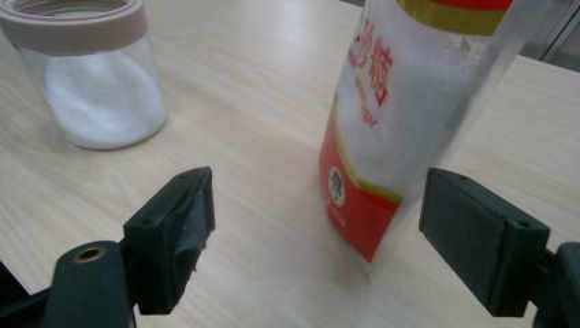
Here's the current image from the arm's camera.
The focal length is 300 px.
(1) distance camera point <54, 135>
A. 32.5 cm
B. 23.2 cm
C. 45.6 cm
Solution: B
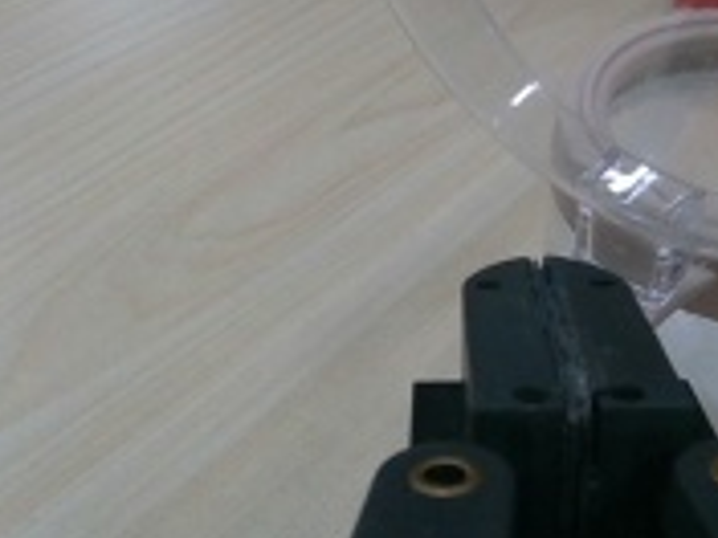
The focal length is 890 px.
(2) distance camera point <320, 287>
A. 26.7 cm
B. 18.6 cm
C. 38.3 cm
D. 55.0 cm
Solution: A
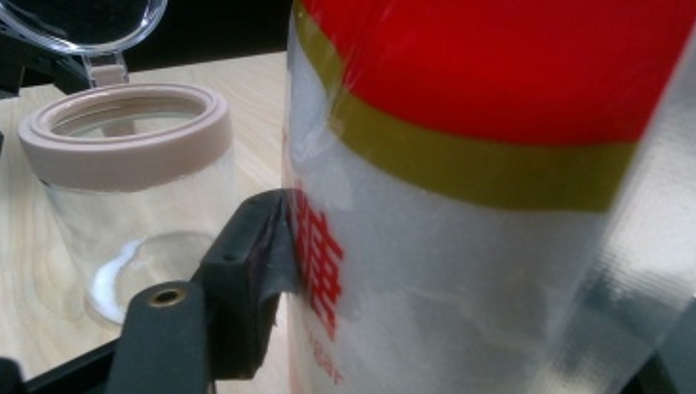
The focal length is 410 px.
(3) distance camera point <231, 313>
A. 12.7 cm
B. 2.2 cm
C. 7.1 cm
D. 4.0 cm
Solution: C
